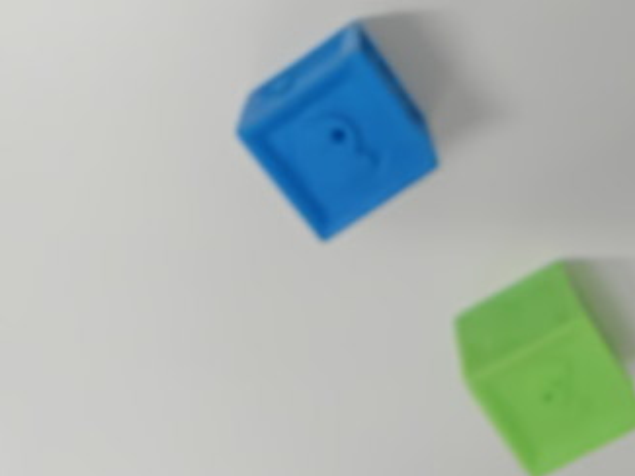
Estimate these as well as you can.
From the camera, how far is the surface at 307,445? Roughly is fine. Depth: 18 inches.
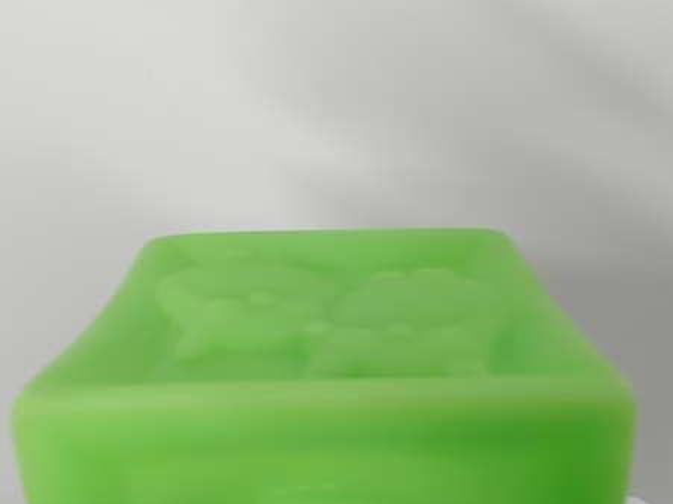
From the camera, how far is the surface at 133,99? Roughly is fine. Depth: 8 inches.
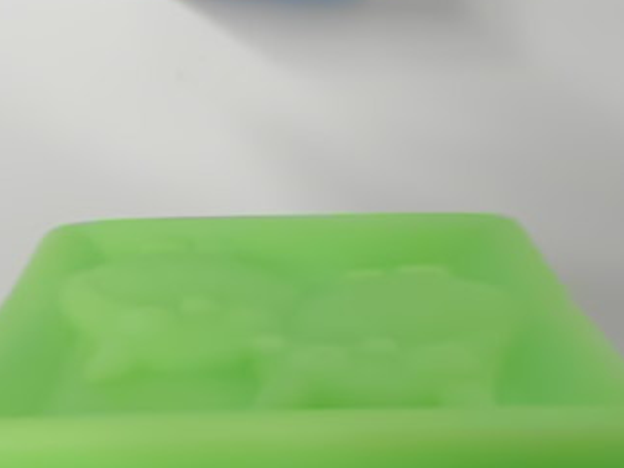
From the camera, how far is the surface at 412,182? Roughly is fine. Depth: 9 inches.
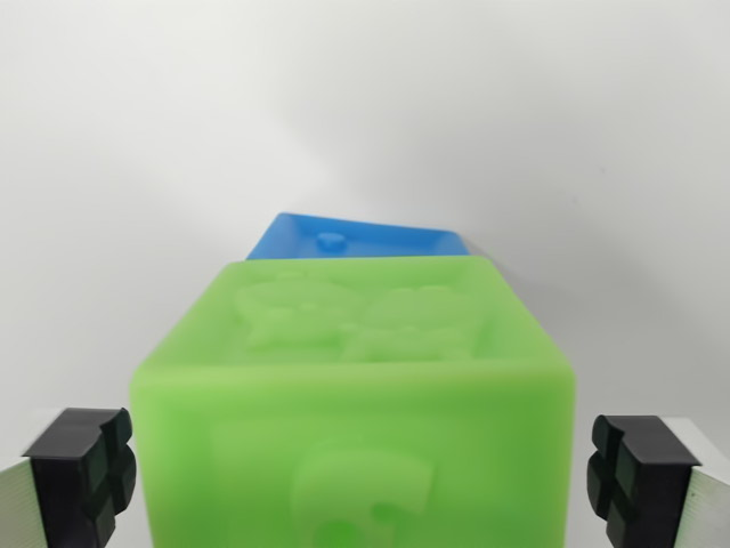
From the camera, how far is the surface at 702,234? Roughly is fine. Depth: 7 inches.
